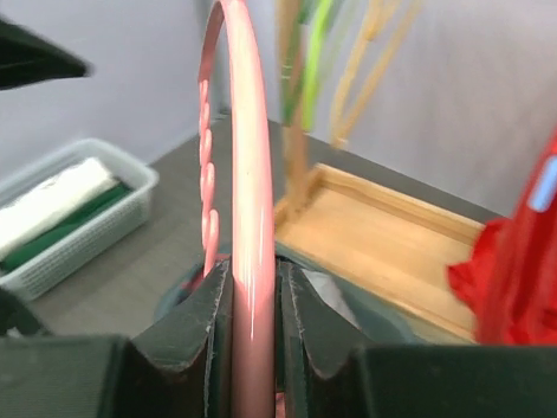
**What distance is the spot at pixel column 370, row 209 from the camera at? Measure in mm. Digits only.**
925

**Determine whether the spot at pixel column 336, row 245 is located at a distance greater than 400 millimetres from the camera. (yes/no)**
Yes.

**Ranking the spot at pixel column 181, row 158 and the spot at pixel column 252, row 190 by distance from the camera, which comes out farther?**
spot at pixel column 181, row 158

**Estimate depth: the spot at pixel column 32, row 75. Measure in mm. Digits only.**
376

